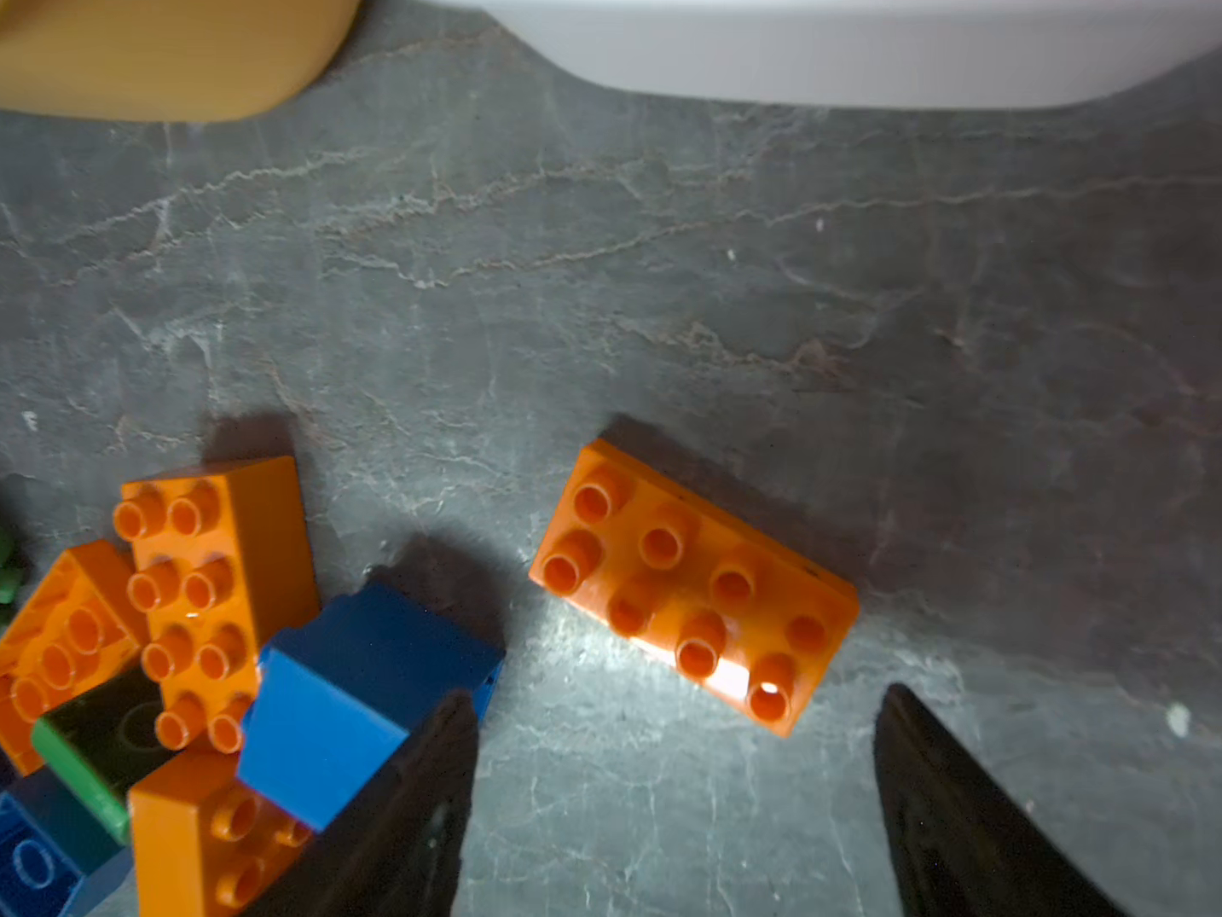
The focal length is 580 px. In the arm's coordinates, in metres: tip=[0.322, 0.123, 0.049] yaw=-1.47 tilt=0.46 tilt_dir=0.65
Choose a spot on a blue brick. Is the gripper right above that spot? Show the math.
Blue brick: at (362, 671)
Where the gripper would land: (689, 657)
Offset right in the image ~ -0.067 m
Offset up in the image ~ -0.006 m
Image right, in the arm's axes = (cos(yaw), sin(yaw)) = (cos(-1.47), sin(-1.47)) = (0.101, -0.995)
Image up, in the arm's axes = (-sin(yaw), cos(yaw)) = (0.995, 0.101)
Move = offset right * image right + offset up * image up = -0.067 * (0.101, -0.995) + (-0.006) * (0.995, 0.101) = (-0.013, 0.066) m
Target = tip + move = (0.322, 0.123) + (-0.013, 0.066) = (0.309, 0.189) m
Distance to move = sqrt((-0.013)**2 + 0.066**2) = 0.067 m
Lined up (within 0.02 m)? 0.067 >= 0.02, so no
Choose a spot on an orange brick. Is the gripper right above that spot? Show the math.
Orange brick: at (646, 557)
Where the gripper would land: (689, 657)
Offset right in the image ~ -0.008 m
Offset up in the image ~ 0.018 m
Image right, in the arm's axes = (cos(yaw), sin(yaw)) = (cos(-1.47), sin(-1.47)) = (0.101, -0.995)
Image up, in the arm's axes = (-sin(yaw), cos(yaw)) = (0.995, 0.101)
Move = offset right * image right + offset up * image up = -0.008 * (0.101, -0.995) + 0.018 * (0.995, 0.101) = (0.017, 0.010) m
Target = tip + move = (0.322, 0.123) + (0.017, 0.010) = (0.339, 0.133) m
Distance to move = sqrt(0.017**2 + 0.010**2) = 0.01972 m
Lined up (within 0.02 m)? 0.01972 < 0.02, so yes
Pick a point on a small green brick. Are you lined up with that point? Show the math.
Small green brick: at (95, 742)
Where the gripper would land: (689, 657)
Offset right in the image ~ -0.143 m
Offset up in the image ~ -0.031 m
Image right, in the arm's axes = (cos(yaw), sin(yaw)) = (cos(-1.47), sin(-1.47)) = (0.101, -0.995)
Image up, in the arm's axes = (-sin(yaw), cos(yaw)) = (0.995, 0.101)
Move = offset right * image right + offset up * image up = -0.143 * (0.101, -0.995) + (-0.031) * (0.995, 0.101) = (-0.045, 0.139) m
Target = tip + move = (0.322, 0.123) + (-0.045, 0.139) = (0.277, 0.262) m
Distance to move = sqrt((-0.045)**2 + 0.139**2) = 0.146 m
Lined up (within 0.02 m)? 0.146 >= 0.02, so no
